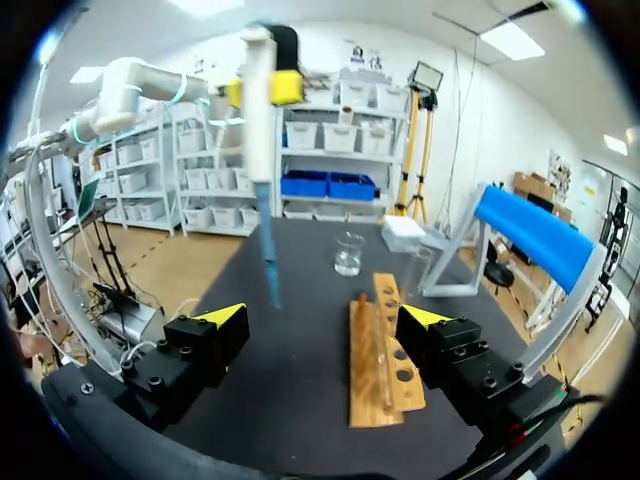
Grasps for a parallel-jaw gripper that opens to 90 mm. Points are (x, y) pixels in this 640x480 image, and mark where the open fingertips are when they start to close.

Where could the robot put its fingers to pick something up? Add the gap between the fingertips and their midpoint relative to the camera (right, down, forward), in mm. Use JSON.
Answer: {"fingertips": [[331, 254], [366, 258]], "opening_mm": 81, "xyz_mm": [57, 52, 471]}

